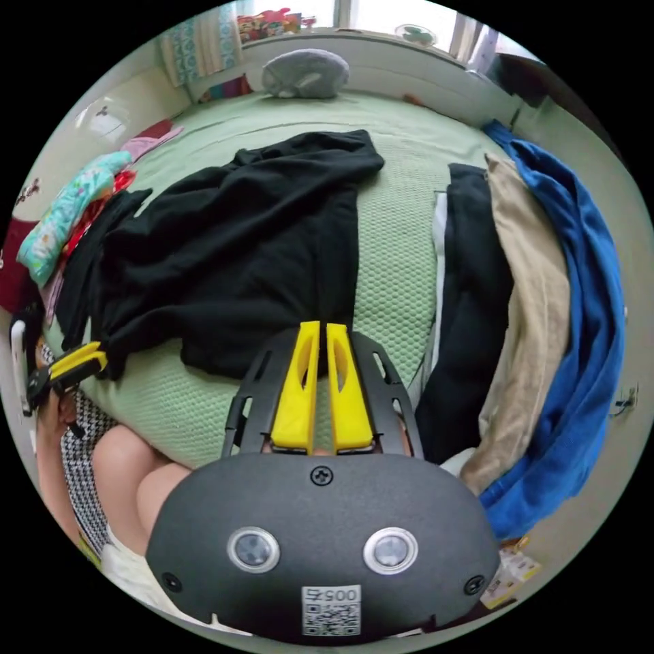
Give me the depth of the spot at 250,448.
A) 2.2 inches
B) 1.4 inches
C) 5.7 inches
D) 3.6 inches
A)
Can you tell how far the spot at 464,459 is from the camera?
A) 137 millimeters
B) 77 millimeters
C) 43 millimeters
B)
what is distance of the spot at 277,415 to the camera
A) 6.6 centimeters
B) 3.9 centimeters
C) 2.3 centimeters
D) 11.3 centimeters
A)
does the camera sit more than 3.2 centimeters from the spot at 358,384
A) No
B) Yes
B)
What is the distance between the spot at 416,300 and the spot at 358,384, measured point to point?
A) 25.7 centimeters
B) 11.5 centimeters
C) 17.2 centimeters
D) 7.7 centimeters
B)
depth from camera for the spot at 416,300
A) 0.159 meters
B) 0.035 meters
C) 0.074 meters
A)
